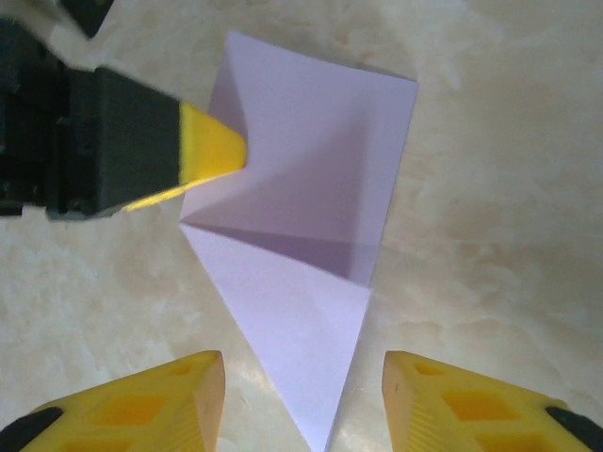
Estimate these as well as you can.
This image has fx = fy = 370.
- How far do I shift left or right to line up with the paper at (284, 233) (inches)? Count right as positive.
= -0.4
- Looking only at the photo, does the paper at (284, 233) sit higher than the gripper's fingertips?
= yes
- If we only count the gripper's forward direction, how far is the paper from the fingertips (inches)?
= 3.9
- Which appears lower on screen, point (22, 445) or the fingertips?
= point (22, 445)
